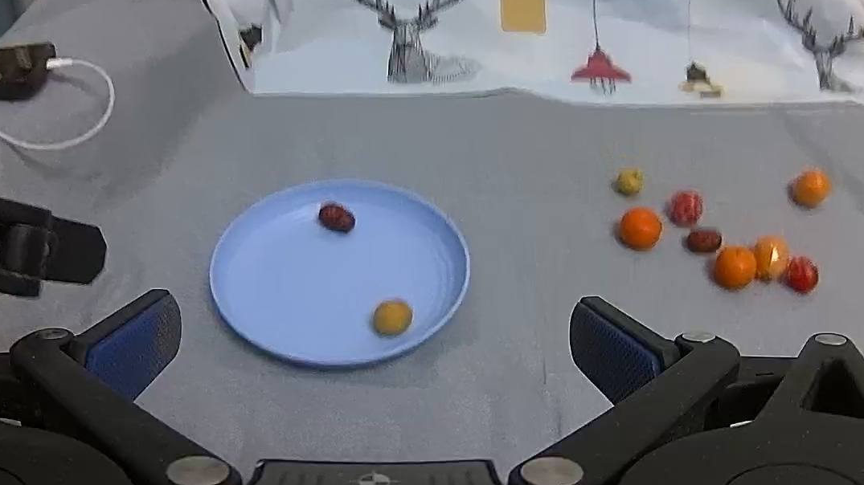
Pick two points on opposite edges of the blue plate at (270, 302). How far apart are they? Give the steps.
Real size ≈ 20.2 cm
Edges: (209, 274), (470, 274)
Size in the image = 470 - 209 = 261 px
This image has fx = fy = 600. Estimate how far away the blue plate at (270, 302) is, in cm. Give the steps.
Distance from the camera = focal length * real size / size in the image = 600 * 20.2 / 261 = 46.4 cm
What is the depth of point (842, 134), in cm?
59.2
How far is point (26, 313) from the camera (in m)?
0.346
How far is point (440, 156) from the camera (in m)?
0.617
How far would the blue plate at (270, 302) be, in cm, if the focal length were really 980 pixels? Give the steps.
Distance from the camera = focal length * real size / size in the image = 980 * 20.2 / 261 = 75.8 cm
